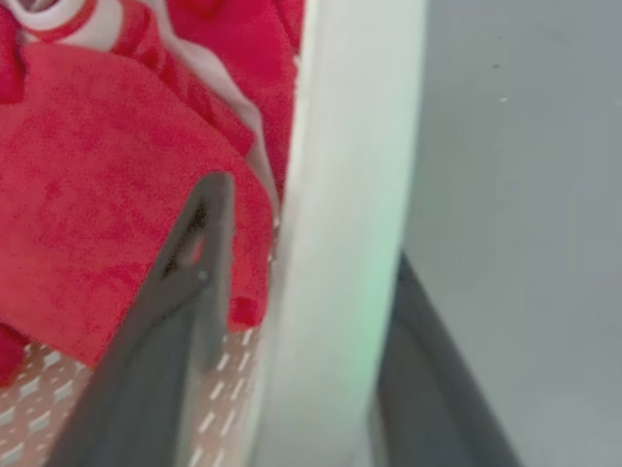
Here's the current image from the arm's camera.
<question>Estimate depth: the point at x=80, y=312. Report lengths in centimetres.</question>
<answer>16.4 cm.</answer>
<question>The point at x=181, y=95 vs the point at x=20, y=390, which is nearer the lens?</question>
<answer>The point at x=181, y=95.</answer>
<question>I'd like the distance from the camera to the point at x=109, y=119. Report lengths in centimetres.</question>
<answer>15.0 cm.</answer>
<question>Give me the depth of the point at x=169, y=113. Report lengths in centimetres.</question>
<answer>15.7 cm.</answer>
